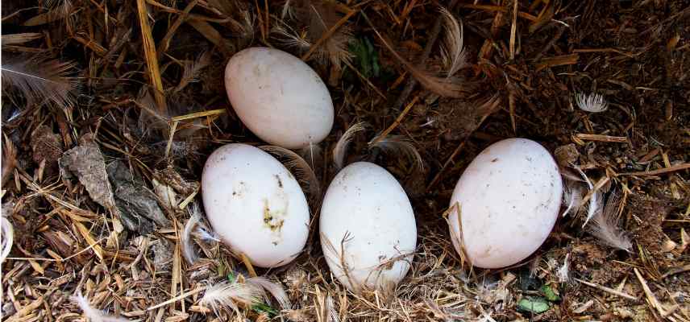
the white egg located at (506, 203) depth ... 34.6 cm.
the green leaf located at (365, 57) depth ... 39.7 cm.
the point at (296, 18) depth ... 38.2 cm.
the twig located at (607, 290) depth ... 34.7 cm.
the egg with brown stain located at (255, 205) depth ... 35.0 cm.
